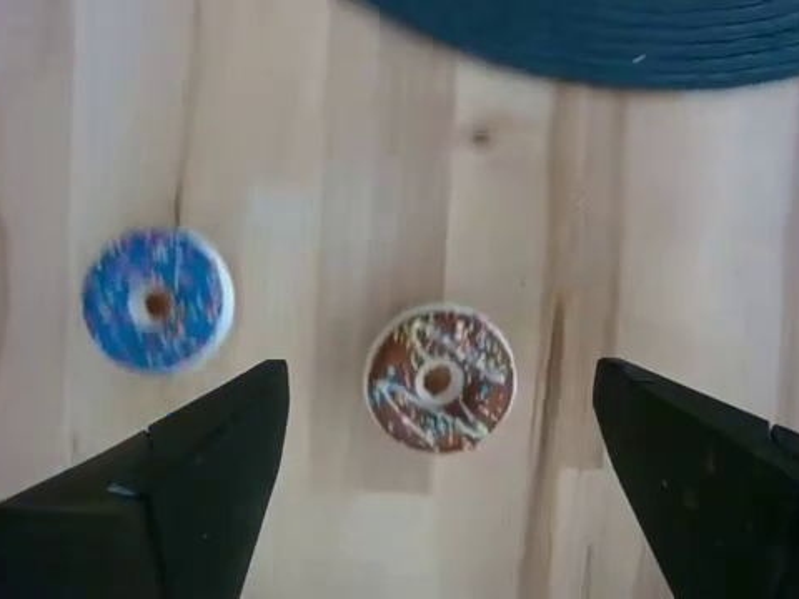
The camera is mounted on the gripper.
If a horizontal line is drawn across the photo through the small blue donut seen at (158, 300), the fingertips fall below it.
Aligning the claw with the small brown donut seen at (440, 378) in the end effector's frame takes 0.1cm to the right and 3.0cm down.
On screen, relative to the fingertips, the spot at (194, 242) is higher.
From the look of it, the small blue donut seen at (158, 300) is 17.3cm from the camera.
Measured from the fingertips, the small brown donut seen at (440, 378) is 6.7cm away.
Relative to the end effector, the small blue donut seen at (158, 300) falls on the left.
